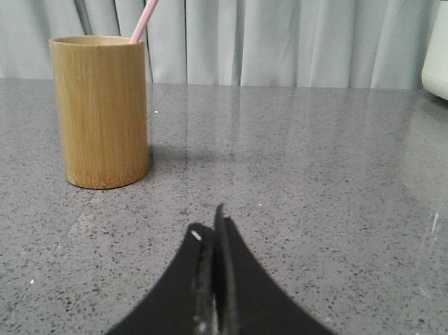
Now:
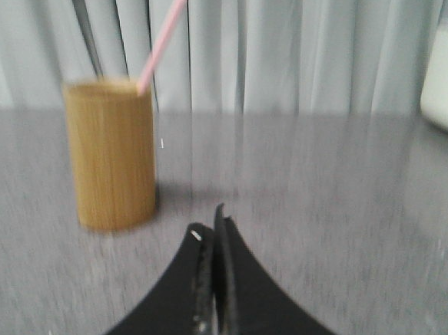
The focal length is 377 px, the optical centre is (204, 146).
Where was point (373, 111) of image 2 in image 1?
[373, 86]
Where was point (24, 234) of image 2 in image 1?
[9, 191]
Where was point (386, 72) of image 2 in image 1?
[387, 46]
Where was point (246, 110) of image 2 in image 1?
[243, 84]
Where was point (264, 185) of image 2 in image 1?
[261, 150]
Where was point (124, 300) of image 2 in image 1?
[113, 251]
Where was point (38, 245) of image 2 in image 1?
[24, 201]
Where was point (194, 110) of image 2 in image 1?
[190, 82]
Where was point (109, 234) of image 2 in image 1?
[99, 191]
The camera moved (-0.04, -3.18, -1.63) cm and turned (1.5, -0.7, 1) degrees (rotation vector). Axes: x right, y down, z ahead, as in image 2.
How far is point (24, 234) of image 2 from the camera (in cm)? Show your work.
Same point in image 1: (9, 191)
Lens distortion: small
Without the rotation = (9, 191) rotated by (-1.5, 0.7, -1) degrees = (15, 204)
Disparity in y = 204 − 234 = -30 px
Pixels from centre = 204 − 146 = 58 px
Depth = (focal length × move down − pixels from centre × move ahead) ÷ disparity = (377 × (-3.18) − 58 × (-1.63)) ÷ (-30) = (-1198.86 − (-94.54)) ÷ (-30) = -1104.32 ÷ (-30) = 36.8 cm
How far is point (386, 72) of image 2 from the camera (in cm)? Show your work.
Same point in image 1: (387, 46)
Lens distortion: small
Without the rotation = (387, 46) rotated by (-1.5, 0.7, -1) degrees = (390, 53)
Disparity in y = 53 − 72 = -19 px
Pixels from centre = 53 − 146 = -93 px
Depth = (focal length × move down − pixels from centre × move ahead) ÷ disparity = (377 × (-3.18) − (-93) × (-1.63)) ÷ (-19) = (-1198.86 − 151.59) ÷ (-19) = -1350.45 ÷ (-19) = 71.1 cm
